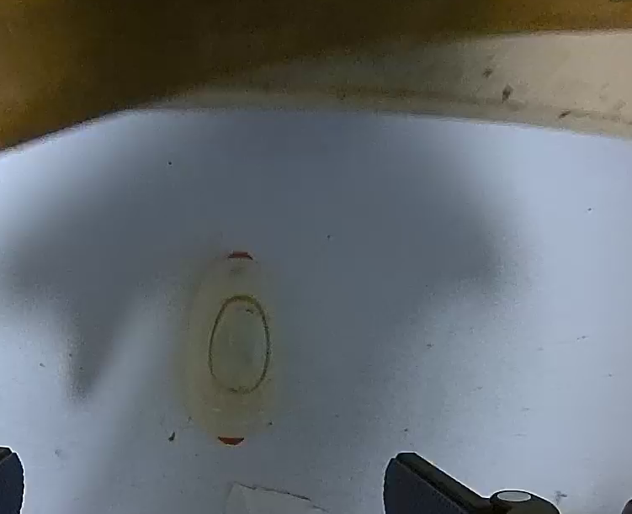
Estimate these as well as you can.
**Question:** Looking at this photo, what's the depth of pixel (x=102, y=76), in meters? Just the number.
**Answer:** 0.094

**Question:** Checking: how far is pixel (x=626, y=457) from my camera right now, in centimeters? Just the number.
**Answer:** 22.6

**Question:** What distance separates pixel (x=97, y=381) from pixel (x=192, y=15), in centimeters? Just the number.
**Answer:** 12.6

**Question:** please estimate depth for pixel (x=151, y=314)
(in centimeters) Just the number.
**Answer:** 18.9

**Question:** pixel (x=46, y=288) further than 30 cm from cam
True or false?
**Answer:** False

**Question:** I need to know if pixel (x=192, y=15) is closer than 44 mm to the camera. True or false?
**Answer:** False

